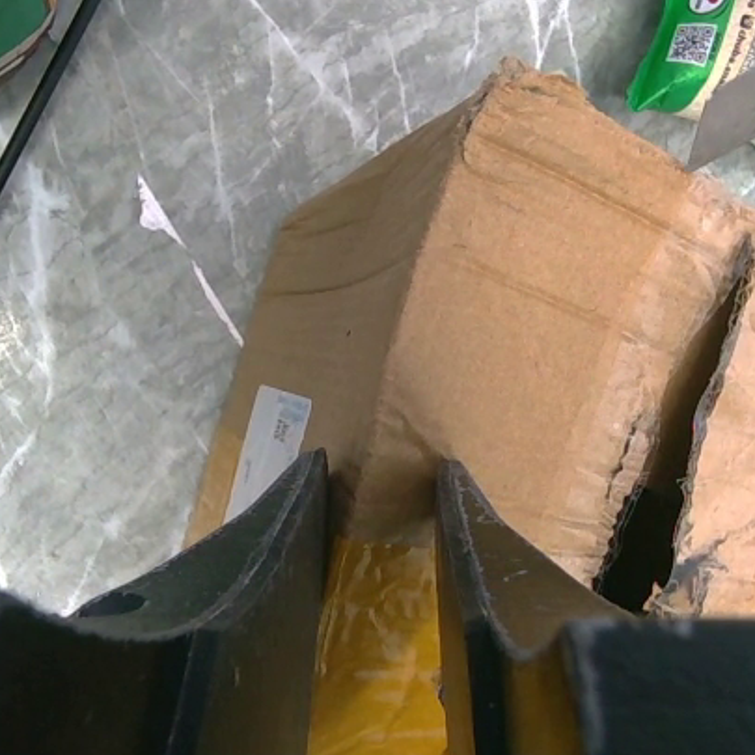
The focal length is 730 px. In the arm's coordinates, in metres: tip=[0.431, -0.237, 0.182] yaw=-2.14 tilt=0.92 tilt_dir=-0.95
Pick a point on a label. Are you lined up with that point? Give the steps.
Label: at (280, 412)
Where the gripper would land if lowered straight down: (384, 471)
Gap right in the picture ≈ -0.008 m
Gap up in the picture ≈ 0.008 m
Picture right, in the arm's axes = (cos(yaw), sin(yaw)) = (cos(-2.14), sin(-2.14)) = (-0.539, -0.842)
Picture up, in the arm's axes = (-sin(yaw), cos(yaw)) = (0.842, -0.539)
Move = gap right × picture right + gap up × picture up = -0.008 × (-0.539, -0.842) + 0.008 × (0.842, -0.539) = (0.011, 0.002) m
Goal = tip + move = (0.431, -0.237) + (0.011, 0.002) = (0.442, -0.235) m
Length of the move = √(0.011² + 0.002²) = 0.011 m
Lined up (within 0.02 m)? 0.011 < 0.02, so yes
